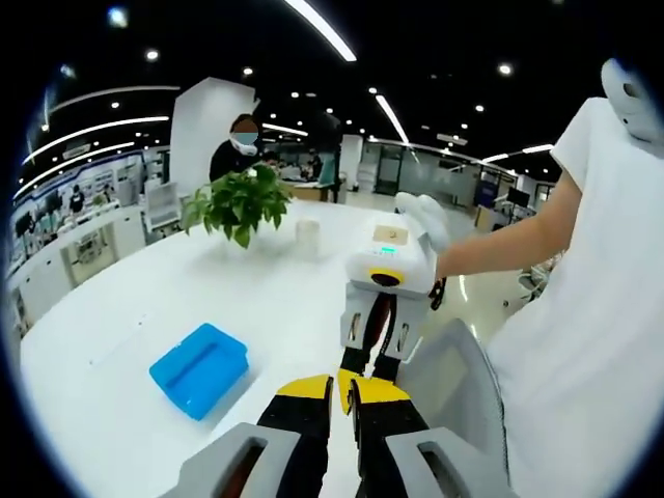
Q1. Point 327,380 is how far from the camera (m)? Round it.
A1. The depth is 0.10 m.

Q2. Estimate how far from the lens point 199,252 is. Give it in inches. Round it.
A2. About 29 in.

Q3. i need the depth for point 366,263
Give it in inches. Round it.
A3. 6 in.

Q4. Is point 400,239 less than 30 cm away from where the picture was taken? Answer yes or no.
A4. yes

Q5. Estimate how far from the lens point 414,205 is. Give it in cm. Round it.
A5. About 15 cm.

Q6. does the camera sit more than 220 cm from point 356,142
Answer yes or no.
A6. yes

